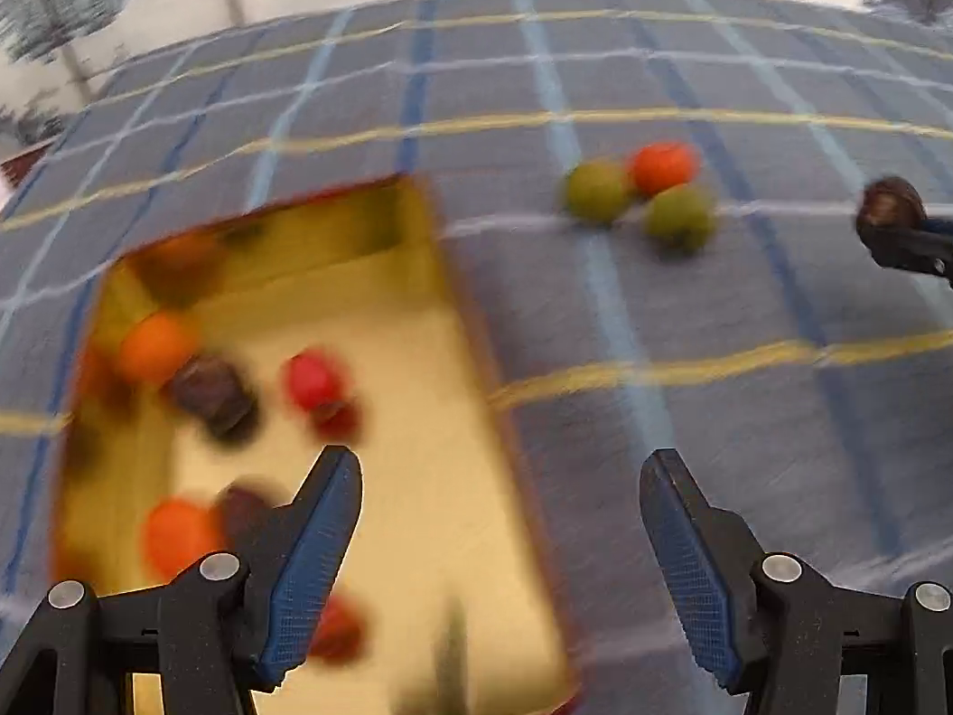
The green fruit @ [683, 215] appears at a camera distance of 266 millimetres.
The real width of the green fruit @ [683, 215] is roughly 35 millimetres.
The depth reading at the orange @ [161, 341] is 228 millimetres.
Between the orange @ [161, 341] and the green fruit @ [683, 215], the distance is 263 millimetres.
